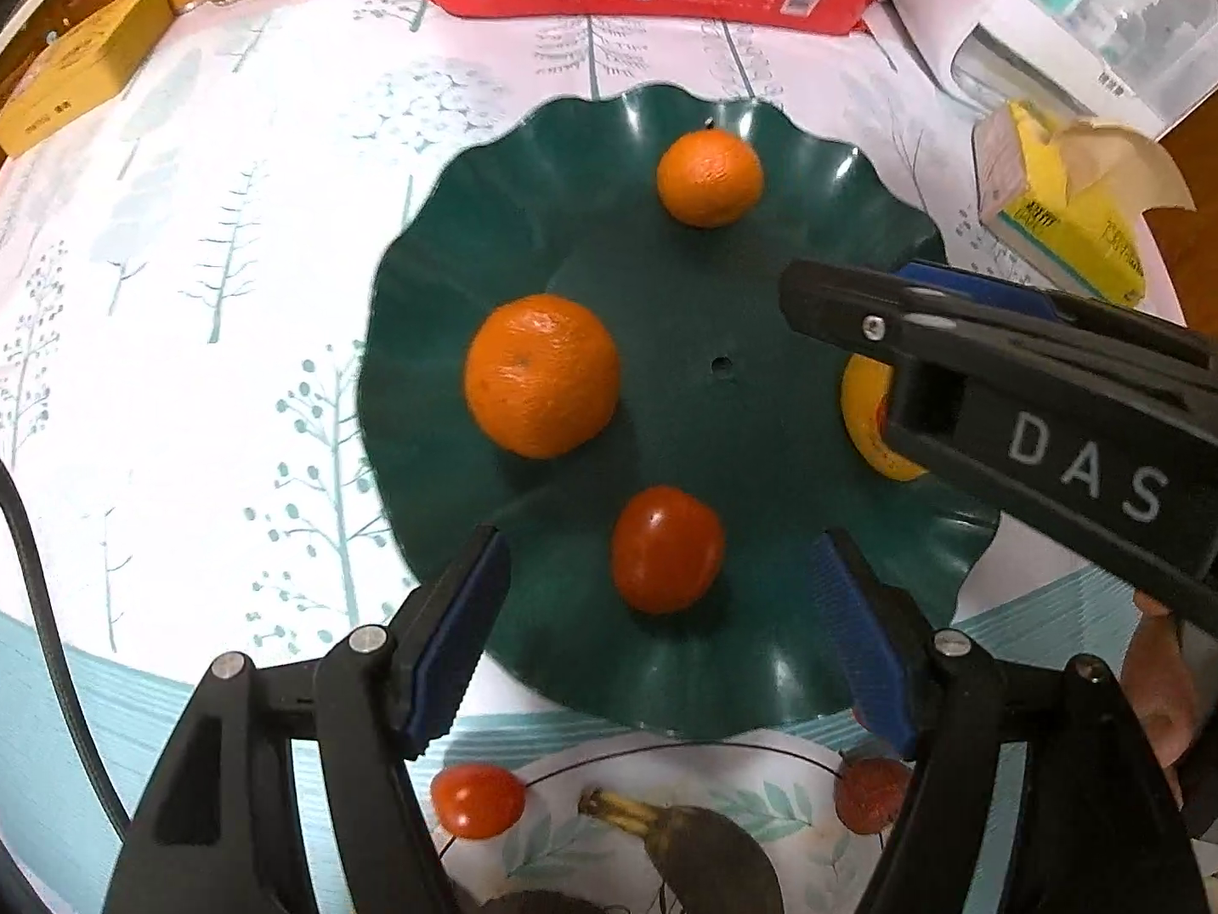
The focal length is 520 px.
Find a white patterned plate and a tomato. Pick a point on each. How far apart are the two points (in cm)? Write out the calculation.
White patterned plate: pixel (726, 787), depth ≈ 14.7 cm
Tomato: pixel (668, 550), depth ≈ 13.8 cm
Gap in the image plane ≈ 9.9 cm
Depth gap = 14.7 - 13.8 = 0.9 cm
Straight-line distance = √(gap in the image plane² + depth gap²) = √(9.9² + 0.9²) = 9.9 cm
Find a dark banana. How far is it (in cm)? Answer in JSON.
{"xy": [700, 848], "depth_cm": 11.9}
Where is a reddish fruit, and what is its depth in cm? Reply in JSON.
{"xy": [870, 792], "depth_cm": 13.6}
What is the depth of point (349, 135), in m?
0.18
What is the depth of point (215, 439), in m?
0.14
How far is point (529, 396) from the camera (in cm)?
13.1
